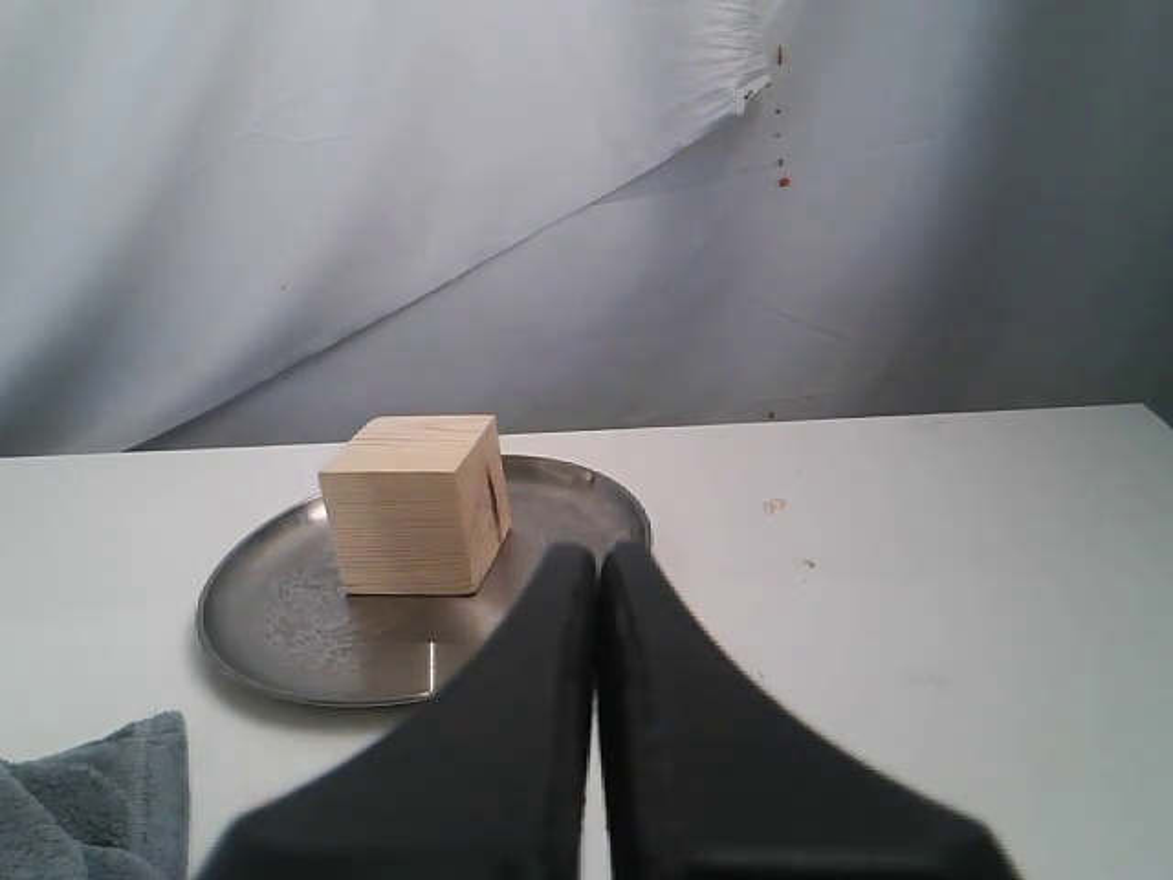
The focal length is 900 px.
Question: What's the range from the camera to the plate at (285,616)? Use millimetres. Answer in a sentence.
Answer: From the viewpoint of this photo, the plate at (285,616) is 507 millimetres away.

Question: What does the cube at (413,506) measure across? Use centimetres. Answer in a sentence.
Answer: Side to side, the width of the cube at (413,506) is about 11.2 centimetres.

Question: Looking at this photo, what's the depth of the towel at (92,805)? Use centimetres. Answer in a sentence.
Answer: The camera is separated from the towel at (92,805) by 32.8 centimetres.

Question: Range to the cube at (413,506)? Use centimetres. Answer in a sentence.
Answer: The cube at (413,506) appears at a camera distance of 49.1 centimetres.

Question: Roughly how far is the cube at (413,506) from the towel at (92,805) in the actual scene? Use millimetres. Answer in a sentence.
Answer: The 3D distance between the cube at (413,506) and the towel at (92,805) comes to 204 millimetres.

